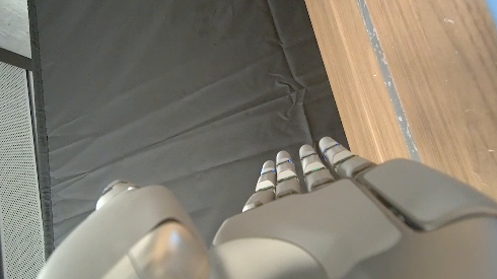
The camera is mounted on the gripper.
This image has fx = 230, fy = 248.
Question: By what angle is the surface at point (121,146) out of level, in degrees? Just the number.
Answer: 89

